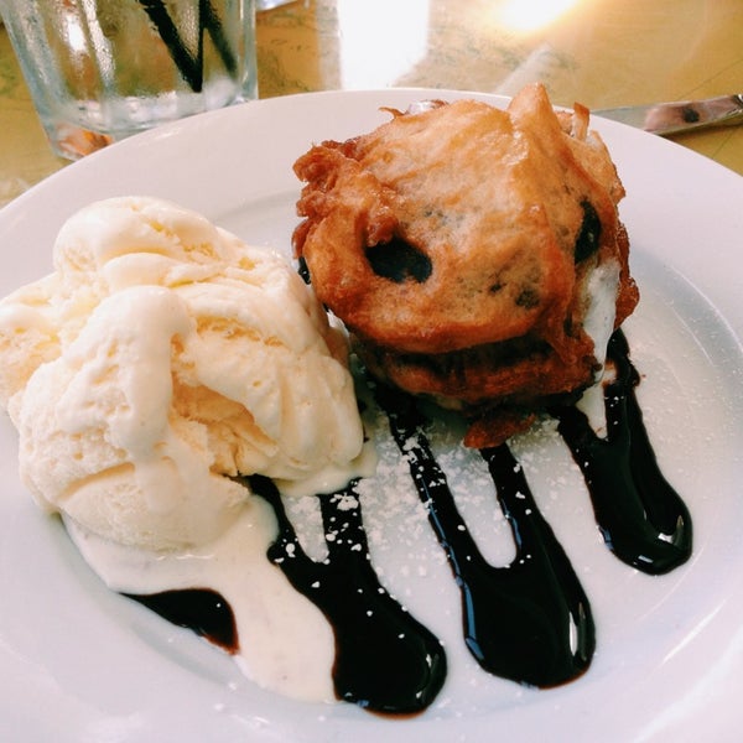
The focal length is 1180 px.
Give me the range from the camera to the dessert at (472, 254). Looks like 26.1 centimetres.
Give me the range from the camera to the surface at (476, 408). Looks like 28.6 centimetres.
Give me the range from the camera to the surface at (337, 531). Looks like 27.4 centimetres.
